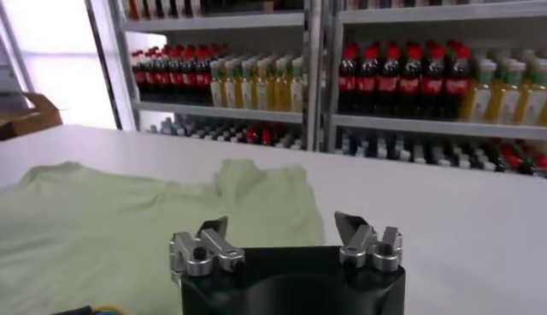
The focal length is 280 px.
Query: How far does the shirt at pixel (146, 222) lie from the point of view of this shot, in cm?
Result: Roughly 39.9 cm.
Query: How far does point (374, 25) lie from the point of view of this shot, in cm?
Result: Roughly 119.0 cm.
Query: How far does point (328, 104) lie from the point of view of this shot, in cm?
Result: Roughly 107.1 cm.
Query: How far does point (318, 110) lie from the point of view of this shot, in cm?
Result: Roughly 103.4 cm.
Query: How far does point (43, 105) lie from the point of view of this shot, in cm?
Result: Roughly 246.5 cm.
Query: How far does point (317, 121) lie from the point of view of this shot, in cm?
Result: Roughly 104.9 cm.
